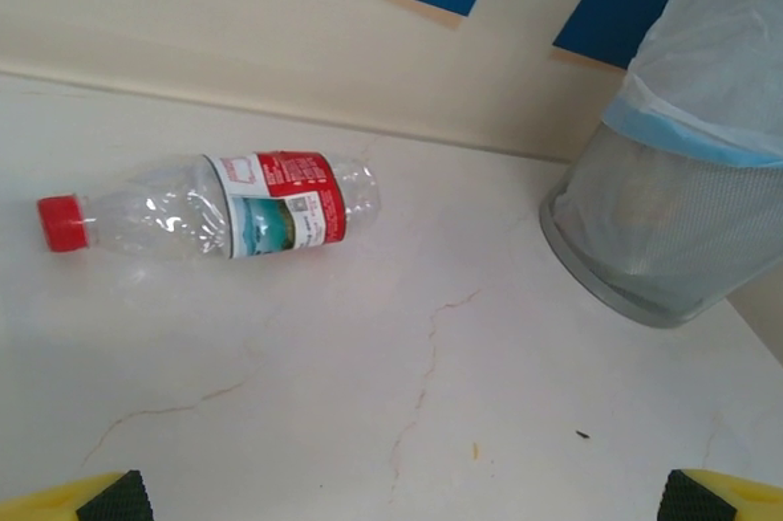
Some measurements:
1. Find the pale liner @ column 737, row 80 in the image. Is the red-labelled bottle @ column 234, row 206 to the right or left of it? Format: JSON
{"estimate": "left"}
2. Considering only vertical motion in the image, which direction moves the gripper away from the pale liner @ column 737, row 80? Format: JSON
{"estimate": "down"}
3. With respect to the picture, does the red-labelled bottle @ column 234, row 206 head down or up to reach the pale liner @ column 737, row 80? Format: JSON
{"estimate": "up"}
